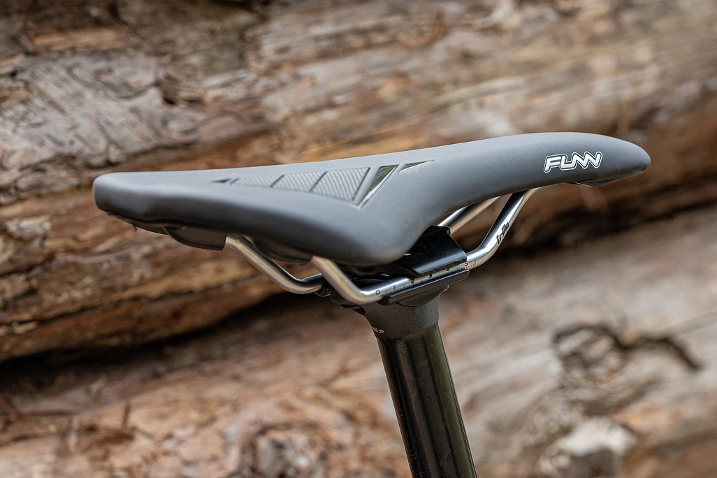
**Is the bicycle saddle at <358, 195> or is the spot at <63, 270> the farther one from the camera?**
The spot at <63, 270>.

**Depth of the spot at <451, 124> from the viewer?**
0.991 metres.

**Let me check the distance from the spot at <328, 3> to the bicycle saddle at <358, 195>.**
0.412 metres.

